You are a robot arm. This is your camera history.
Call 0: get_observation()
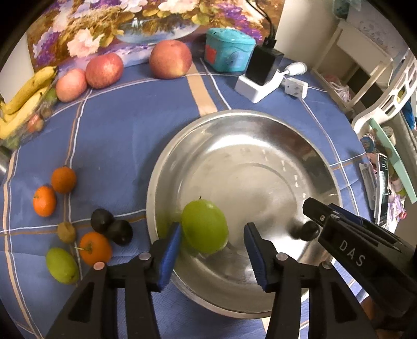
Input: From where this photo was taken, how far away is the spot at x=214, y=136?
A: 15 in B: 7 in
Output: B
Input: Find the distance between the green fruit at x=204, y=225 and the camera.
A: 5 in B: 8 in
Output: A
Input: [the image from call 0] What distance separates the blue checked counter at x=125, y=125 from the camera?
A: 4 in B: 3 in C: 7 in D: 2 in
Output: C
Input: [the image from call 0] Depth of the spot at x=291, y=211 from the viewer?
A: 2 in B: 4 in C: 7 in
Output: C
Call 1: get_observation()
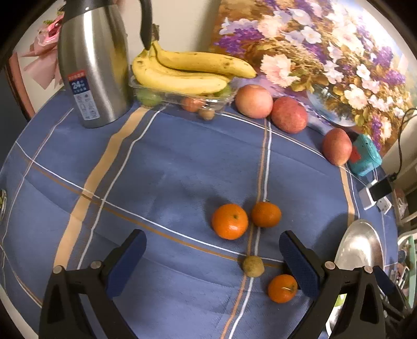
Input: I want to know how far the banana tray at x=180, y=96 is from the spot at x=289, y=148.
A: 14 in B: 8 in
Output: B
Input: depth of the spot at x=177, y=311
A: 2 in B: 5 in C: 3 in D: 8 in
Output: B
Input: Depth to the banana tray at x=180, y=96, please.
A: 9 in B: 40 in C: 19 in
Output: A
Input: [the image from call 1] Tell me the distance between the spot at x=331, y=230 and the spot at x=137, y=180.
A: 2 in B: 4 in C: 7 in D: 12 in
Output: D
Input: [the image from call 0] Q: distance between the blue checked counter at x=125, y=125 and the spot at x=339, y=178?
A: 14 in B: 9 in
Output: A
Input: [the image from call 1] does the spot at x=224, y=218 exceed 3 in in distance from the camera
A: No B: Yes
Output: B
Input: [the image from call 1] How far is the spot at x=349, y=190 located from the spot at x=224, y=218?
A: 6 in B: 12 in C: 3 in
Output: B
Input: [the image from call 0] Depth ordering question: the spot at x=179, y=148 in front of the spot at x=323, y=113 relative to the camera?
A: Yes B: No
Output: A
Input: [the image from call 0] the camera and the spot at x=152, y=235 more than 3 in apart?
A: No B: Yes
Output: B
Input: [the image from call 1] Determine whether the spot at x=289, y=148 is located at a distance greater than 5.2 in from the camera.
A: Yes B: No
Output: A
